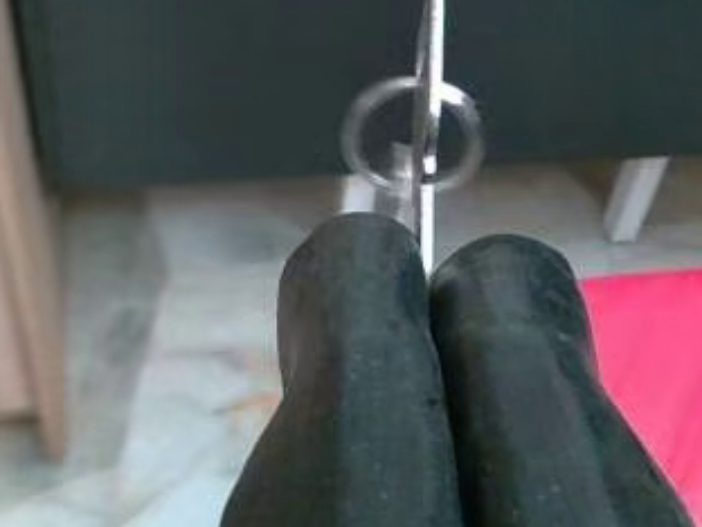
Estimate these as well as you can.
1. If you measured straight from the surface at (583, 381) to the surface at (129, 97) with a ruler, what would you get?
84.5 cm
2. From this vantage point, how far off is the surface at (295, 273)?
9.6 cm
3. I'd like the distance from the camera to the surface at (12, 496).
92.1 cm
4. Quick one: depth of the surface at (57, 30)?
80.2 cm
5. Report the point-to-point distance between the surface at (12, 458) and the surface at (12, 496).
4.6 cm
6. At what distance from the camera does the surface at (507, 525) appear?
6.2 cm
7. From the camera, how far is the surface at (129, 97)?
86.8 cm
